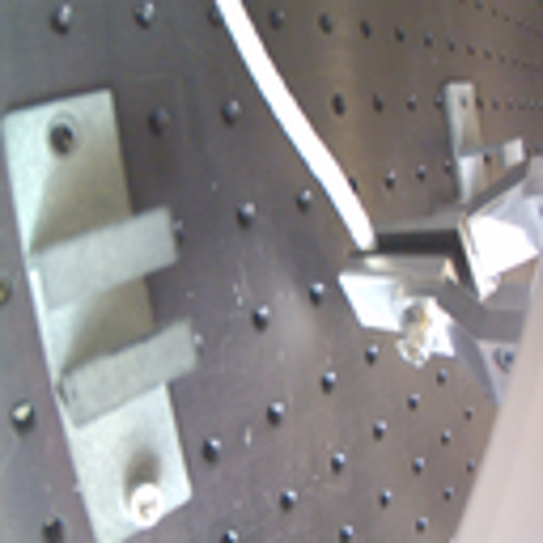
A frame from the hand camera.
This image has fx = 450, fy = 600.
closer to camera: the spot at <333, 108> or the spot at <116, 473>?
spot at <116, 473>

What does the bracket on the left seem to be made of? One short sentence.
It seems to be made of metal.

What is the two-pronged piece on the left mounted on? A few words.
A dark surface with holes

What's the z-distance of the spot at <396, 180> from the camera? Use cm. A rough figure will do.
19

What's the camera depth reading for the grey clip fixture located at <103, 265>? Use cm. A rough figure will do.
9

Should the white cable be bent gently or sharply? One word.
Gently

